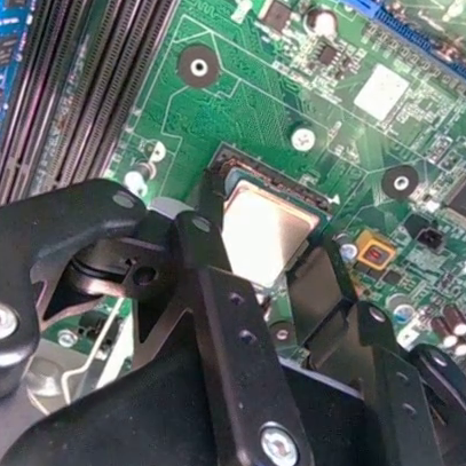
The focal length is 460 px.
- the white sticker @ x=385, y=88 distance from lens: 0.136 m
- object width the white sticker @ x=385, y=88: 0.012 m
